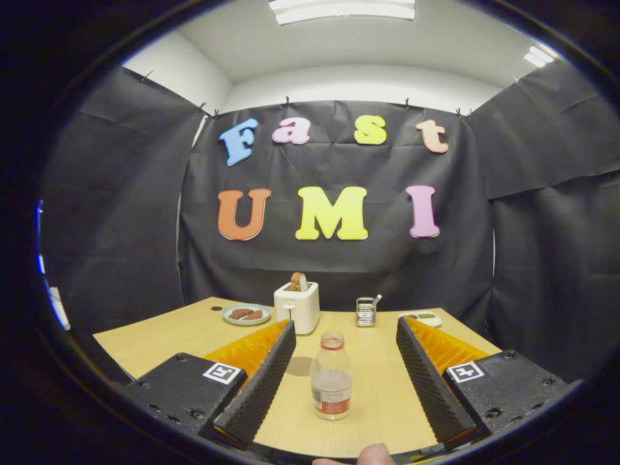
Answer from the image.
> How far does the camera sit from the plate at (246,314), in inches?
30 inches
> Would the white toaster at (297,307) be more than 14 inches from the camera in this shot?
Yes
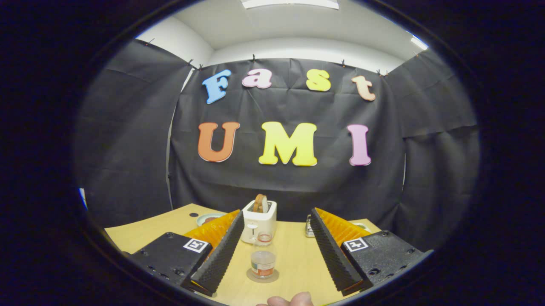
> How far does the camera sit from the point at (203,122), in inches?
38 inches
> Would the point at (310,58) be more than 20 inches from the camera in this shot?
Yes
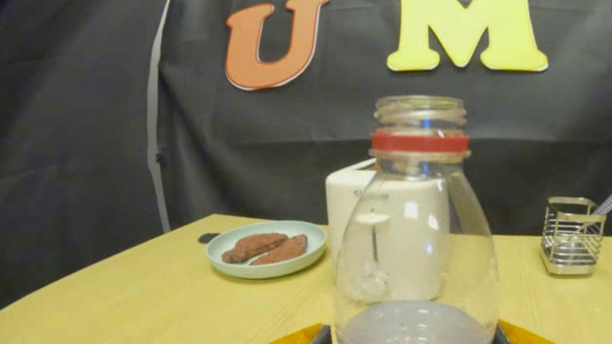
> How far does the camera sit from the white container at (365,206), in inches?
4 inches
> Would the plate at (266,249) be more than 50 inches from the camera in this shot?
No
